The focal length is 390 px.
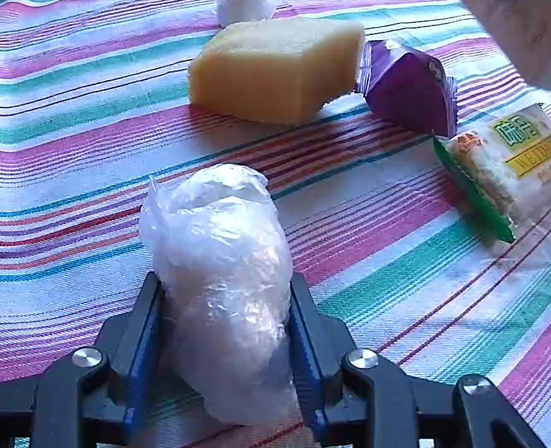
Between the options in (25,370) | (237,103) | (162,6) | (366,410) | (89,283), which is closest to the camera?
(366,410)

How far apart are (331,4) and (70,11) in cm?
20.6

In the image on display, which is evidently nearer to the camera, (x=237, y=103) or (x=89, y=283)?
(x=89, y=283)

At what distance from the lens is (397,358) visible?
12.0 cm

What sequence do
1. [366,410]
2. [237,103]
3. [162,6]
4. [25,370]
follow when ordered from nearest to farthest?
[366,410]
[25,370]
[237,103]
[162,6]

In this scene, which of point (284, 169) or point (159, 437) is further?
point (284, 169)

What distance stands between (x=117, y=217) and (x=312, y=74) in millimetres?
94

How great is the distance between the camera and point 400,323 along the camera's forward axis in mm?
128

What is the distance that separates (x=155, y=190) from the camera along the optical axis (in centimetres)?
11.1

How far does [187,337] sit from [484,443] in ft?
0.235

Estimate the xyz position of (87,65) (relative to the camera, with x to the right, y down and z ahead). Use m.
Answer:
(-0.108, -0.091, 0.194)

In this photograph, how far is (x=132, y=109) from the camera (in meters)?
0.176

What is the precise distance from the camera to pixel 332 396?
2.85 inches

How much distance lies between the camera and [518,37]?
17.0 centimetres

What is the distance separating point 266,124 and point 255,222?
0.300 ft

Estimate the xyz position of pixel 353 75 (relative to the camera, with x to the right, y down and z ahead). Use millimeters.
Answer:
(36, -65, 163)

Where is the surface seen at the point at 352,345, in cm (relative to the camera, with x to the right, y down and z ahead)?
(1.8, 2.8, 8.6)

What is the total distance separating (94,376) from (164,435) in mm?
41

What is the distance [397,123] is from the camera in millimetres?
193

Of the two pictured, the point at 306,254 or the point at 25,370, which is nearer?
the point at 25,370

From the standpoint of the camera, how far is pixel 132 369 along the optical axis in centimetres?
7.2

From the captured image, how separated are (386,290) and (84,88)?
17.7 cm

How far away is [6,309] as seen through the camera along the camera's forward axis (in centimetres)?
10.5
